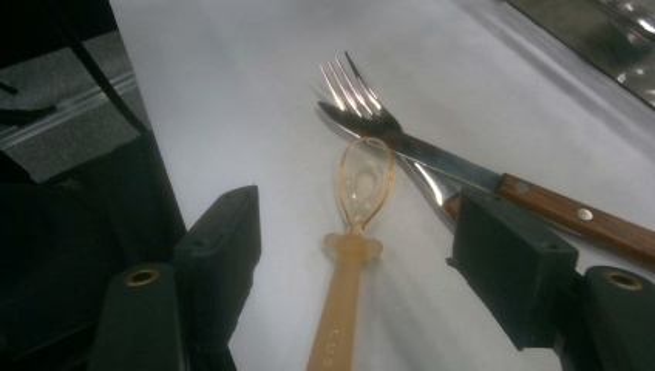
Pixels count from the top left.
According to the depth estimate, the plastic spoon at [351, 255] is fifteen centimetres from the camera.
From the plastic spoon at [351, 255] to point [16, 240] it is twenty-one centimetres.
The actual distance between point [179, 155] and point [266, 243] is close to eight centimetres.
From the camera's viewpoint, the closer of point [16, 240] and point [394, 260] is point [394, 260].
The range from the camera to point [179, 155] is twenty centimetres.
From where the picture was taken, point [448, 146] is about eighteen centimetres away.
